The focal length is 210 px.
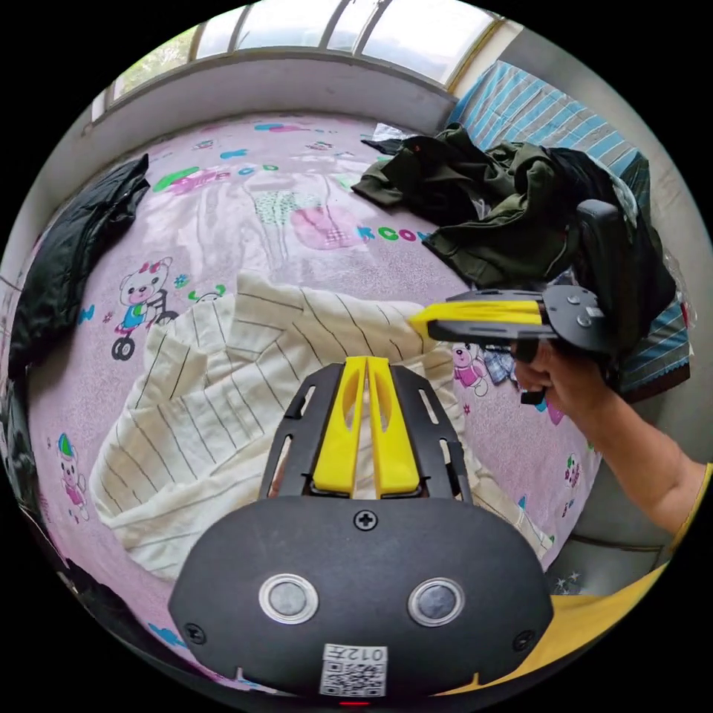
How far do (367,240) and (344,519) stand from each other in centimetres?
37.3

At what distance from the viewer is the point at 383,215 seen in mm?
361

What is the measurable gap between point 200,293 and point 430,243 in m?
0.397

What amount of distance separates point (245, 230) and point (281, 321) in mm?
201

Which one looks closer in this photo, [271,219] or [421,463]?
[421,463]

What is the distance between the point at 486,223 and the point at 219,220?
487 mm

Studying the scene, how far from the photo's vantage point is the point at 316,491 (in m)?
0.062

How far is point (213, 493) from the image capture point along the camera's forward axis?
147mm

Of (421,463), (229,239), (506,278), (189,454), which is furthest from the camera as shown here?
(506,278)

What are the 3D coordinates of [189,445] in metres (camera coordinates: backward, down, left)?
(-0.161, 0.085, 0.174)

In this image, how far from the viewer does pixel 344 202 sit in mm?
345

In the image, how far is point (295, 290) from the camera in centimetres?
19.8

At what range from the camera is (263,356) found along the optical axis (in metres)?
0.204

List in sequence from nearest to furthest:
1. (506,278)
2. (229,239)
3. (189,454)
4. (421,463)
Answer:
(421,463) < (189,454) < (229,239) < (506,278)

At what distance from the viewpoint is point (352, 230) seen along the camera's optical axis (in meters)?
0.321

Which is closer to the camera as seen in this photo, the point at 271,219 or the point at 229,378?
the point at 229,378

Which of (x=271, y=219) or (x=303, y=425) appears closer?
(x=303, y=425)

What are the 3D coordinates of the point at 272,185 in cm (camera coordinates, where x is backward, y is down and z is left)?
(-31.5, -36.6, 18.1)

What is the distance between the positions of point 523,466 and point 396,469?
1.249 feet

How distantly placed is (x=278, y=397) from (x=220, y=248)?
245 mm

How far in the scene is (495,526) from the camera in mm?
41

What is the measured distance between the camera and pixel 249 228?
267mm

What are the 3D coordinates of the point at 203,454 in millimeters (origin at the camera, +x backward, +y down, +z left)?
(-164, 92, 158)
